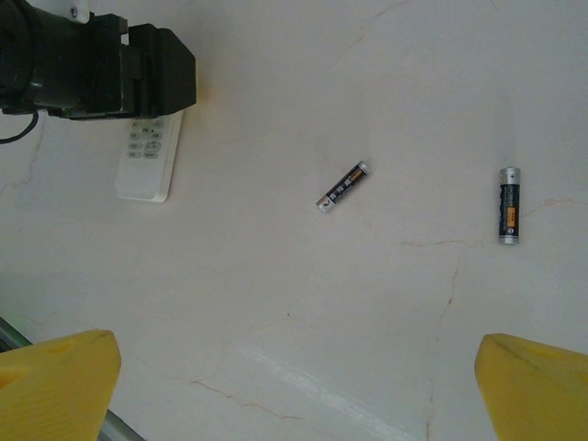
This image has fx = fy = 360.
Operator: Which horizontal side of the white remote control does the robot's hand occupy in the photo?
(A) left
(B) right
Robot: (B) right
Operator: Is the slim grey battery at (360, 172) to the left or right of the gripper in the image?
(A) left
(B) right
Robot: (B) right
